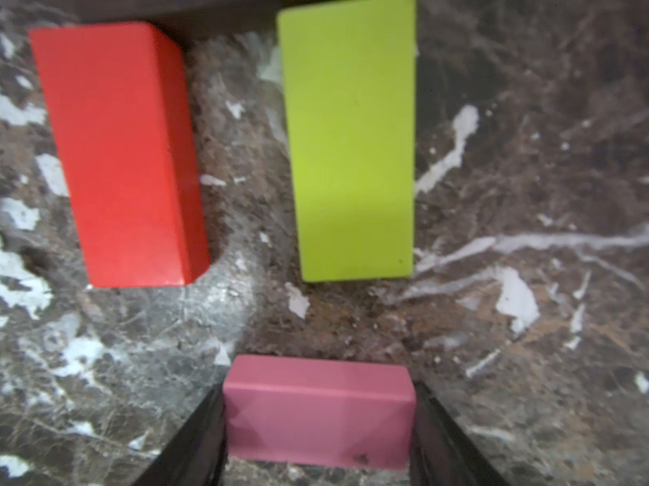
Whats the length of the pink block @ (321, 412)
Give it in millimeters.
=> 58 millimeters
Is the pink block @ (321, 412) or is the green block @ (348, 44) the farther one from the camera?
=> The pink block
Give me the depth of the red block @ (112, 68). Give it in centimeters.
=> 6 centimeters
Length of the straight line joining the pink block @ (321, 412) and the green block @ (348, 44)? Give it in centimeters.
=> 9 centimeters
